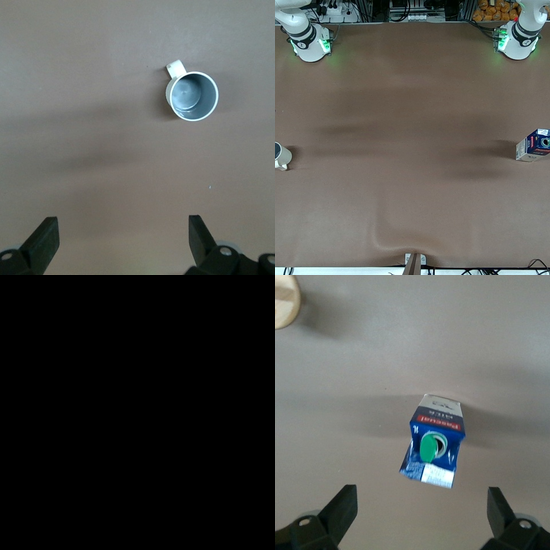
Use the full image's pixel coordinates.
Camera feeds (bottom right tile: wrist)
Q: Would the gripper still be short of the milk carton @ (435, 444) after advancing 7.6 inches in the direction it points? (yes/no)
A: no
